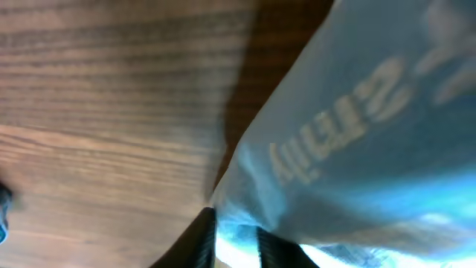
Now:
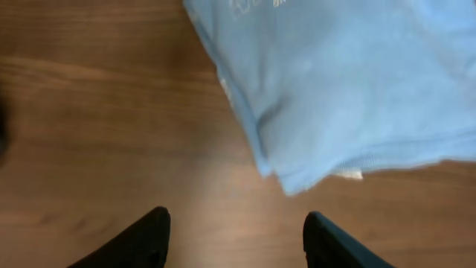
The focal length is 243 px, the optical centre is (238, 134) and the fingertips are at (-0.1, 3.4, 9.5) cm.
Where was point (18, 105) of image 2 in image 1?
[4, 165]
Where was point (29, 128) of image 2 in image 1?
[32, 185]
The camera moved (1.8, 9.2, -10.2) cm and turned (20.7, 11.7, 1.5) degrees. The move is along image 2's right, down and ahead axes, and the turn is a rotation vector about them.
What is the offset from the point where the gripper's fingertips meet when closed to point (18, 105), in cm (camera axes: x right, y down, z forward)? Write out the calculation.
In image 1: (4, 165)
Lens distortion: small
With the camera's turn undone = (4, 165) rotated by (-20.7, -11.7, -1.5) degrees = (-168, 300)
Disparity in y = 300 − 105 = 195 px
Pixels from centre = 300 − 134 = 166 px
Depth = (focal length × move down − pixels from centre × move ahead) ÷ disparity = (243 × 9.2 − 166 × (-10.2)) ÷ 195 = (2235.6 − (-1693.2)) ÷ 195 = 3928.8 ÷ 195 = 20.1 cm
Right of the camera ≈ -18.5 cm
Down from the camera ≈ -2.5 cm
From the fingertips = (right, down, depth) − fingertips = (-18.5, -2.5, 20.1) − (-0.1, 3.4, 9.5) = (-18.4, -5.9, 10.6) cm
Would closing now pinch that exact spot? no
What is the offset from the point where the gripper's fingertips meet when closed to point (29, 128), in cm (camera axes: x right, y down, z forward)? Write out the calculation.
In image 1: (32, 185)
Lens distortion: small
With the camera's turn undone = (32, 185) rotated by (-20.7, -11.7, -1.5) degrees = (-129, 330)
Disparity in y = 330 − 128 = 202 px
Pixels from centre = 330 − 134 = 196 px
Depth = (focal length × move down − pixels from centre × move ahead) ÷ disparity = (243 × 9.2 − 196 × (-10.2)) ÷ 202 = (2235.6 − (-1999.2)) ÷ 202 = 4234.8 ÷ 202 = 21.0 cm
Right of the camera ≈ -18.4 cm
Down from the camera ≈ -0.6 cm
From the fingertips = (right, down, depth) − fingertips = (-18.4, -0.6, 21.0) − (-0.1, 3.4, 9.5) = (-18.3, -4.0, 11.5) cm
Would closing now pinch that exact spot? no
